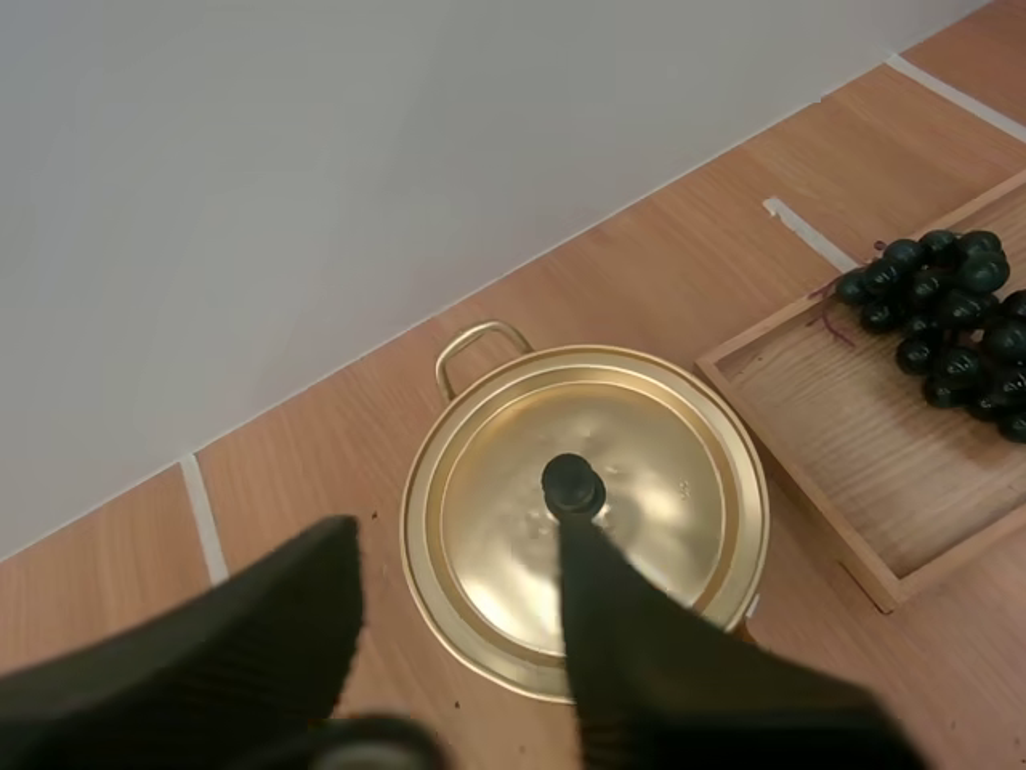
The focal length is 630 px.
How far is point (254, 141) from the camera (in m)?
0.304
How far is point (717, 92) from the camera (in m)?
0.429
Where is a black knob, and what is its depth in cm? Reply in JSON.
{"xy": [571, 485], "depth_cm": 27.0}
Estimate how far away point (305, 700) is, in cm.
9.1
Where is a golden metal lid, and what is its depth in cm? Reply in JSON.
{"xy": [670, 453], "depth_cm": 29.8}
